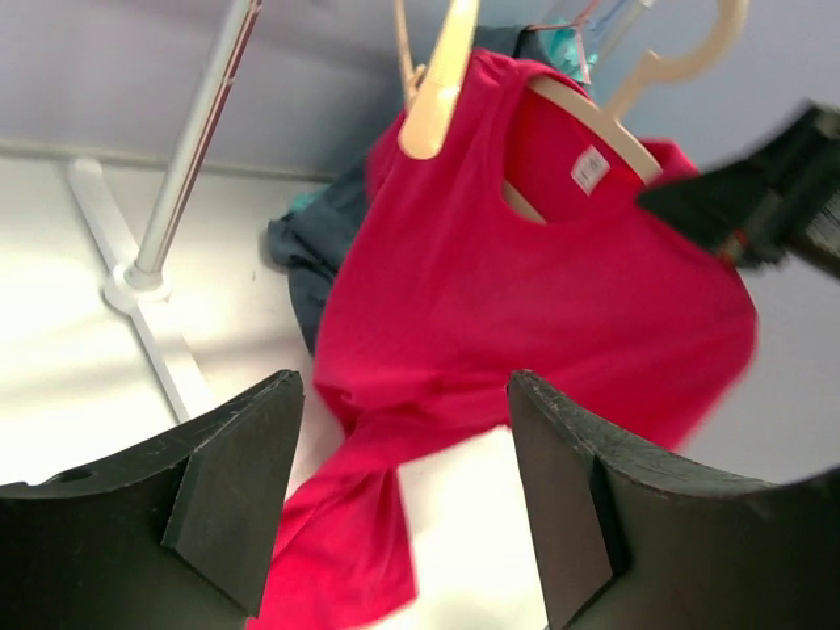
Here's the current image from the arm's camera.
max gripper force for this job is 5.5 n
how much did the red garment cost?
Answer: can't tell from the photo
How far must the end effector move forward until its tips are level with the shirt at column 525, row 302? A rough figure will do.
Answer: 8 inches
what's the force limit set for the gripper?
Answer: 5.5 n
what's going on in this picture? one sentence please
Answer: a gripper's dark fingers are in front of a red garment on a hanger, with a metal rack pole and some darker fabric behind it.
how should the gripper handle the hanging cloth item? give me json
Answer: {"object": "red garment", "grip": "gentle pinch on the fabric or hold the hanger", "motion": "slow and smooth", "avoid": "yanking or snagging the fabric"}
sideways offset the shirt at column 525, row 302 vs gripper
A rough figure will do.
Answer: 4 inches to the right
